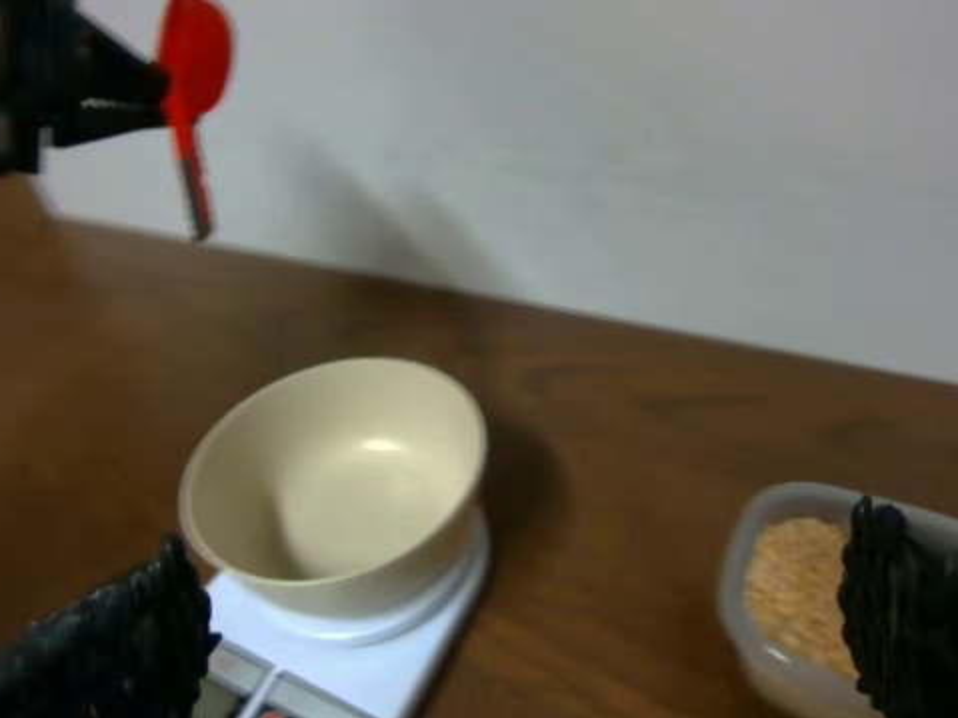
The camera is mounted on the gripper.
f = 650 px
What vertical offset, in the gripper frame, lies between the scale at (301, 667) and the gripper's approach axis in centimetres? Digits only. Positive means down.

23.1

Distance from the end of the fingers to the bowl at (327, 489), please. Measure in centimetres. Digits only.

35.8

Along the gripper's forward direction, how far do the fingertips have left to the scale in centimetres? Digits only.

17.9

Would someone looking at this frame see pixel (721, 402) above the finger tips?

yes

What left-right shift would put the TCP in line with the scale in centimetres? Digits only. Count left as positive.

11.4

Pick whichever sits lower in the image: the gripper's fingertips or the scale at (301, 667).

the scale at (301, 667)

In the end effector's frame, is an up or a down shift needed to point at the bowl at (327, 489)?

down

